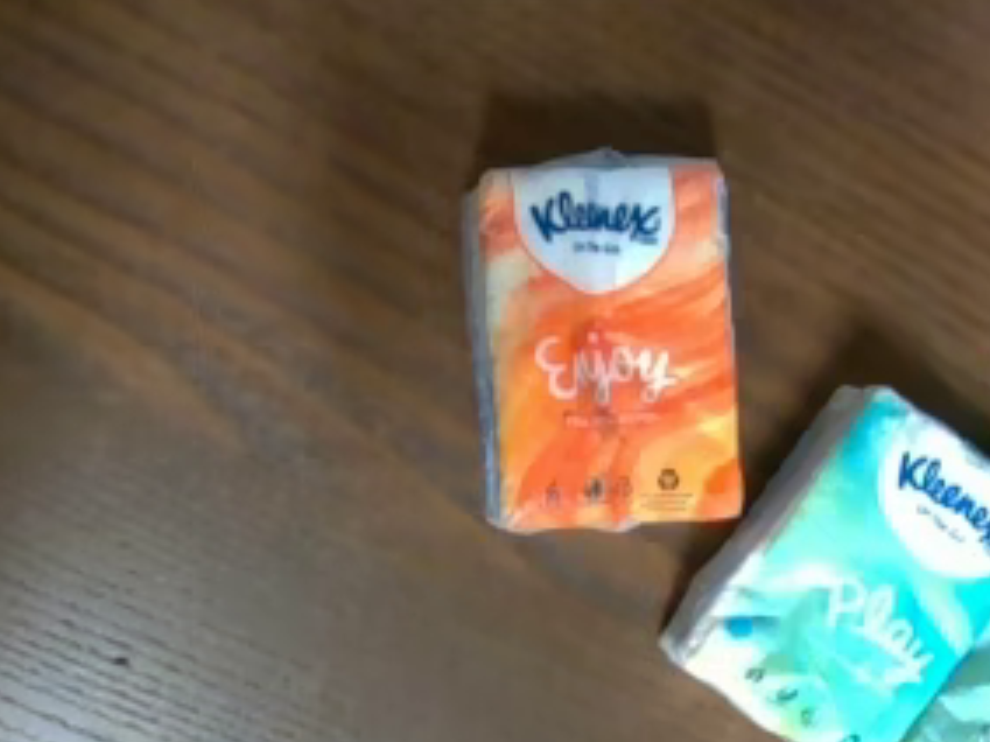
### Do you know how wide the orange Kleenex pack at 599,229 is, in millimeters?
53 mm

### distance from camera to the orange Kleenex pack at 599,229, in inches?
9.0 in

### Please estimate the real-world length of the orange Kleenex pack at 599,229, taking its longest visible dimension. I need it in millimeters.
75 mm

